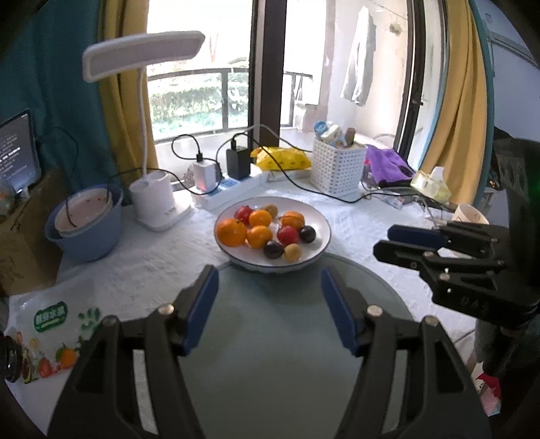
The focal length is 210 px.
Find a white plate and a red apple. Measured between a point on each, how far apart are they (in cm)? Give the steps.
White plate: at (252, 255), depth ≈ 28.6 cm
Red apple: at (287, 235), depth ≈ 29.5 cm
Gap across the image ≈ 5.7 cm
Depth gap = 29.5 − 28.6 = 0.9 cm
Total distance = √(gap across the image² + depth gap²) = √(5.7² + 0.9²) = 5.8 cm
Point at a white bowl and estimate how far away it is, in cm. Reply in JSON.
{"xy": [94, 205], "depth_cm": 27.9}
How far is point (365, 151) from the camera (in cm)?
40.6
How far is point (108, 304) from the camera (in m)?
0.201
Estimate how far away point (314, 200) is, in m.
0.435
